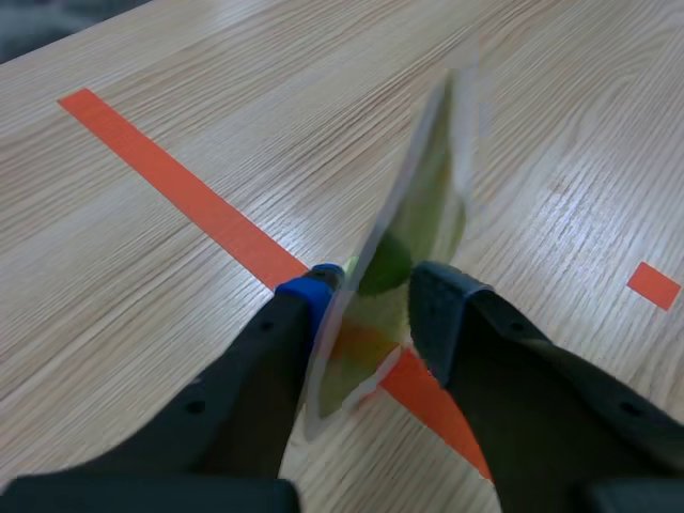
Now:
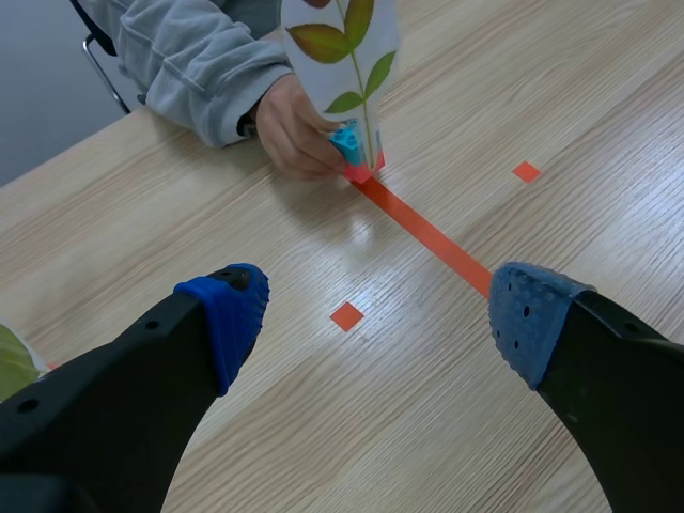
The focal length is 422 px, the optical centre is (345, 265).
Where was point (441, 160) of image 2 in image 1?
[489, 265]
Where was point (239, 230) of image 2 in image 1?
hidden
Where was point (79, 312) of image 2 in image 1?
out of view
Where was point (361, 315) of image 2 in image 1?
out of view
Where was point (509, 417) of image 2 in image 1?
out of view
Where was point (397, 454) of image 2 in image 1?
out of view
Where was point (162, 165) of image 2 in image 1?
out of view
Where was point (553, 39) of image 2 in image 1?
[595, 47]
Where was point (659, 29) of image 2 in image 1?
out of view
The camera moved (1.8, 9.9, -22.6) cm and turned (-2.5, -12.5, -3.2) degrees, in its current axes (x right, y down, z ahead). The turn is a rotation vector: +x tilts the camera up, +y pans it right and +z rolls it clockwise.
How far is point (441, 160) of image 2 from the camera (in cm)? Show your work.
Same point in image 1: (489, 265)
Lens distortion: small
Corrected for the turn = (489, 265) rotated by (2.5, 12.5, 3.2) degrees = (602, 257)
Parallax in x = 602 - 441 = 161 px
Pixels from centre = 602 - 345 = 257 px
Depth = (focal length * move right - pixels from centre * move ahead) / parallax = (422 * 1.8 - 257 * (-22.6)) / 161 = (759.6 - (-5808.2)) / 161 = 6567.8 / 161 = 40.8 cm
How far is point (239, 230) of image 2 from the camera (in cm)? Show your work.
Same point in image 1: hidden, so can't triangulate
Estimated depth ~ 39.9 cm
